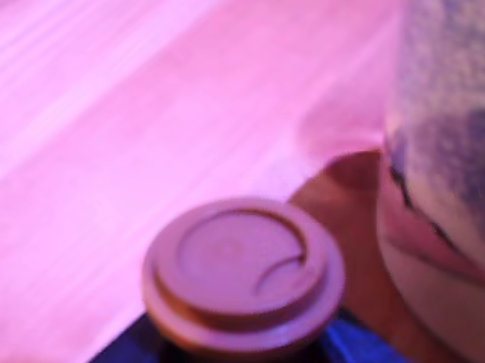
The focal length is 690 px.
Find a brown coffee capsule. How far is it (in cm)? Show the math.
Position in the image: (244, 272)
Edge pixels: (147, 257), (312, 341)
Span in pixels = √((312 − 147)² + (341 − 257)²) = 185 px
Actual span ≈ 2.6 cm
Depth = focal length × actual span / span in pixels = 690 × 2.6 / 185 = 9.7 cm
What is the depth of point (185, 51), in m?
0.193
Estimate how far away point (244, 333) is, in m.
0.090
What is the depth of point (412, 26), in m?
0.104
